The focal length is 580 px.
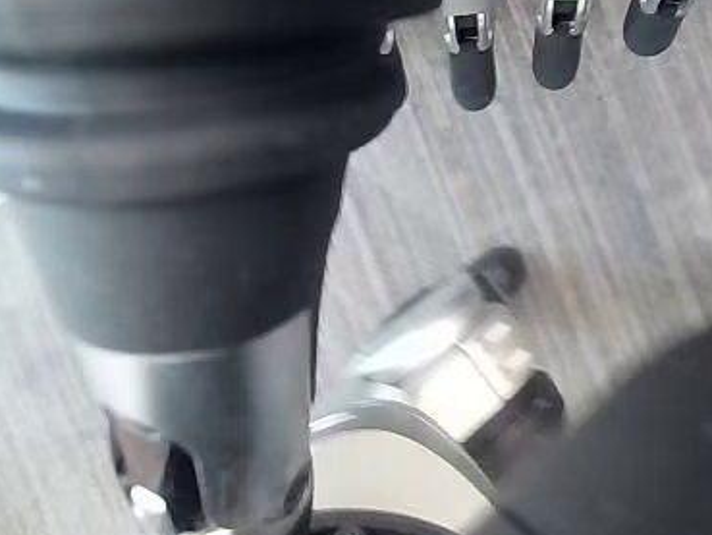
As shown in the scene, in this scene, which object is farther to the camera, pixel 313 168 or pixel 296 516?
pixel 296 516

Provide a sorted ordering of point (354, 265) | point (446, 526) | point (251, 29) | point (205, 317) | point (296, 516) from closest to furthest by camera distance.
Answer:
1. point (251, 29)
2. point (205, 317)
3. point (296, 516)
4. point (446, 526)
5. point (354, 265)

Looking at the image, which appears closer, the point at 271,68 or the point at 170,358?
the point at 271,68

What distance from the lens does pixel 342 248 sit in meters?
0.716

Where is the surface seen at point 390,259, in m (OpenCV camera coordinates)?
(0.043, -0.010, 0.695)

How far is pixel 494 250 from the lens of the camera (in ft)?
2.125

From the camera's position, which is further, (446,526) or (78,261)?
(446,526)

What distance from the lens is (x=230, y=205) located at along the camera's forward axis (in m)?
0.063

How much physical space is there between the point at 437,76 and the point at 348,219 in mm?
198

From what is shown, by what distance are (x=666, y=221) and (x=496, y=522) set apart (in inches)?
23.17

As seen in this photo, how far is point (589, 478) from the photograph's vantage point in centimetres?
7.9

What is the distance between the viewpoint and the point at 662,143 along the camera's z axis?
57.5 cm

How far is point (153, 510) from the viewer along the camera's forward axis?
113 millimetres

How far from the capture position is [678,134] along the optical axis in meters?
0.568

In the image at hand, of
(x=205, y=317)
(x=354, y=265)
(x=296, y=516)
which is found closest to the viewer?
(x=205, y=317)

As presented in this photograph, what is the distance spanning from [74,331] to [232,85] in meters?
0.045

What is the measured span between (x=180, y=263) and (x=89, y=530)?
0.983 metres

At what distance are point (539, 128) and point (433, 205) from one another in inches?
5.82

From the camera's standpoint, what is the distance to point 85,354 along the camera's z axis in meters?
0.087

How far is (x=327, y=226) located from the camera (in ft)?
0.263

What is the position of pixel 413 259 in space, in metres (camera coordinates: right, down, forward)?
(0.070, -0.009, 0.684)

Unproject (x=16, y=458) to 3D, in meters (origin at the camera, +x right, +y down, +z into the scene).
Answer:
(-0.494, 0.280, 0.949)

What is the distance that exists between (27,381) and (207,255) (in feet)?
3.200
